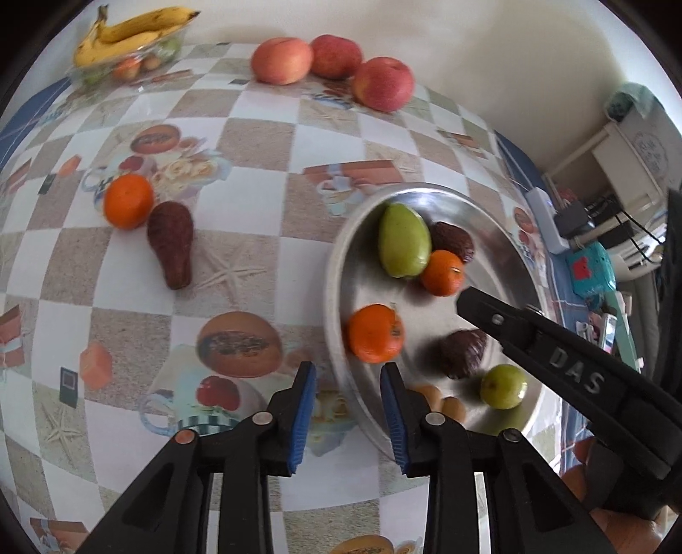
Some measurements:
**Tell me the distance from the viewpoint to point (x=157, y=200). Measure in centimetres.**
About 14.6 cm from the camera.

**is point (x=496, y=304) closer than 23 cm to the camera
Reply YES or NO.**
YES

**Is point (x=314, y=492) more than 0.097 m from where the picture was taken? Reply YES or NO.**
YES

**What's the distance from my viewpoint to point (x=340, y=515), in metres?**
Estimated at 0.129 m.

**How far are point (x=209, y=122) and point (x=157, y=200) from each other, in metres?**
It's about 0.093 m.

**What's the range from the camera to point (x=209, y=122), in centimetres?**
Maybe 17.4 cm.

